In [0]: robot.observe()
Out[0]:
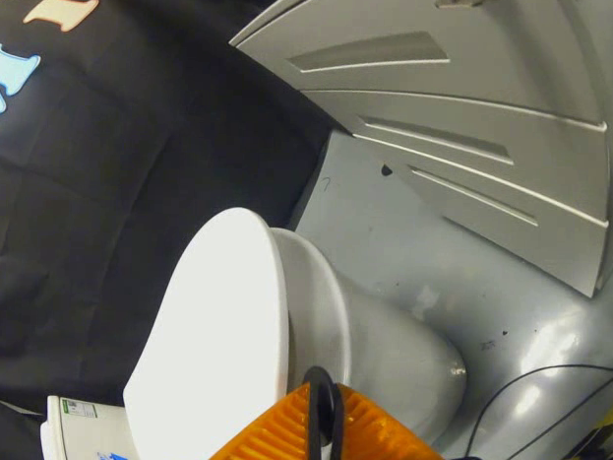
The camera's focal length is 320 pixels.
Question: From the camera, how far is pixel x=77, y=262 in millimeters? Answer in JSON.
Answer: {"estimate_mm": 765}

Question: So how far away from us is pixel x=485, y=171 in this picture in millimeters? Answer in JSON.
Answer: {"estimate_mm": 267}

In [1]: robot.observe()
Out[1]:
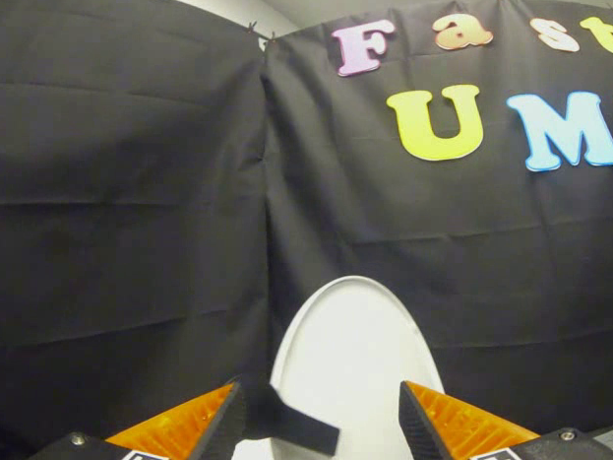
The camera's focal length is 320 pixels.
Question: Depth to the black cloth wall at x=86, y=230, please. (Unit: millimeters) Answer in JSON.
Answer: {"estimate_mm": 705}

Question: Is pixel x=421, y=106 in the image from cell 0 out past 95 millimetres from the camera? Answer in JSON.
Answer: {"estimate": true}

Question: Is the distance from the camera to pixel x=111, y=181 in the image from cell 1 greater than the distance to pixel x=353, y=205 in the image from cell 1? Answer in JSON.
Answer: {"estimate": false}

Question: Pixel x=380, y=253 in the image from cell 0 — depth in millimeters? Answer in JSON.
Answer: {"estimate_mm": 745}

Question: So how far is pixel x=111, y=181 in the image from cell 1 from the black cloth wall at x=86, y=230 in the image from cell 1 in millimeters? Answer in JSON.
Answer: {"estimate_mm": 176}

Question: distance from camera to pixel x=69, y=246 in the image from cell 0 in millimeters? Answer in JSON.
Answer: {"estimate_mm": 745}

